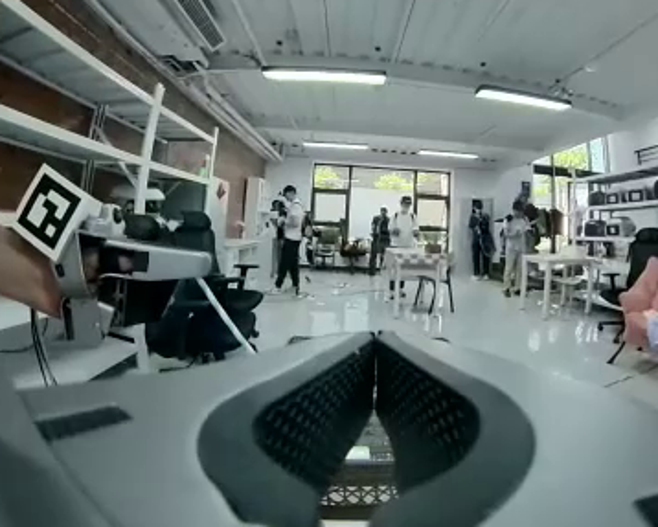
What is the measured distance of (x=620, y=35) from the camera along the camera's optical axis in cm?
106.3

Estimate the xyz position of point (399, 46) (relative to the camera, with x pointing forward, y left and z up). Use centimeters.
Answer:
(213.9, -63.5, 211.9)

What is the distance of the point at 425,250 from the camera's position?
3.276 meters

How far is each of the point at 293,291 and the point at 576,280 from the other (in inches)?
164.05

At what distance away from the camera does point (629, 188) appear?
91.89 inches

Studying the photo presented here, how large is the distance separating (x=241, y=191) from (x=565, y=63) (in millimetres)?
5387

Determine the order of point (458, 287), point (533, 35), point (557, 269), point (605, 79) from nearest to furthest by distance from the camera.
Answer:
point (533, 35) < point (605, 79) < point (557, 269) < point (458, 287)

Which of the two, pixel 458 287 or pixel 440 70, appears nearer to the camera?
pixel 440 70

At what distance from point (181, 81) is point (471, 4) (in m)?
3.003

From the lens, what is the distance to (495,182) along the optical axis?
4748 mm

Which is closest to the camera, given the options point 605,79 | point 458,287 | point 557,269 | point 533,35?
point 533,35

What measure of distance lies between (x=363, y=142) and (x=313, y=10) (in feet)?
9.847

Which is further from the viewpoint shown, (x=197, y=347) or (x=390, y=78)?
(x=390, y=78)

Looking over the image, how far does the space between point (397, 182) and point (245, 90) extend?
3.074 meters

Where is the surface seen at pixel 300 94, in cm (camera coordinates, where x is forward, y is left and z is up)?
(347.7, 48.1, 233.8)

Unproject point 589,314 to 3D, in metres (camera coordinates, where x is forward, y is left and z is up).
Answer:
(2.724, -3.274, -0.867)

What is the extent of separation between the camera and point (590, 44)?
52.53 inches

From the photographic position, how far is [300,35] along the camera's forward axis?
217.0 cm

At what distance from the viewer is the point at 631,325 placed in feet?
4.755

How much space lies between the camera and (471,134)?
419.2cm

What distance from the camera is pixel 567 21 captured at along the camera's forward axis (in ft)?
3.921

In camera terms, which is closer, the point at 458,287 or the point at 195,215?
the point at 195,215

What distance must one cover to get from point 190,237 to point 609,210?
4952 millimetres
